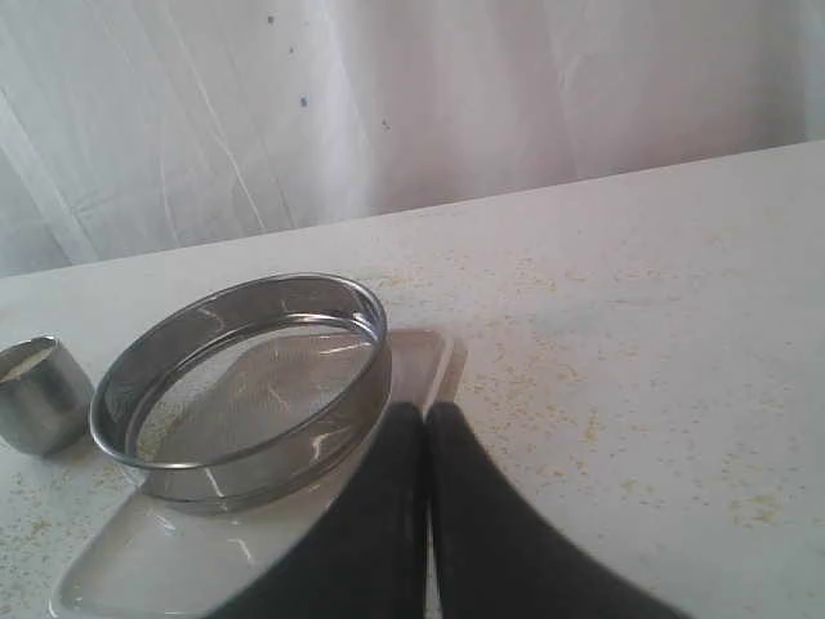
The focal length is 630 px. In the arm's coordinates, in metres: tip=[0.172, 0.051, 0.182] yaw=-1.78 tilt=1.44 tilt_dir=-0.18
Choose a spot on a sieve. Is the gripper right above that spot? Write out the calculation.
Sieve: at (250, 390)
Where the gripper would land: below the picture
Error right in the picture ~ -0.172 m
Error up in the picture ~ 0.314 m
Picture right, in the arm's axes = (cos(yaw), sin(yaw)) = (cos(-1.78), sin(-1.78)) = (-0.208, -0.978)
Picture up, in the arm's axes = (-sin(yaw), cos(yaw)) = (0.978, -0.208)
Move = error right * picture right + error up * picture up = -0.172 * (-0.208, -0.978) + 0.314 * (0.978, -0.208) = (0.343, 0.103) m
New position = tip + move = (0.172, 0.051) + (0.343, 0.103) = (0.515, 0.154) m
Length of the move = sqrt(0.343**2 + 0.103**2) = 0.358 m
Lined up (within 0.02 m)? 0.358 >= 0.02, so no
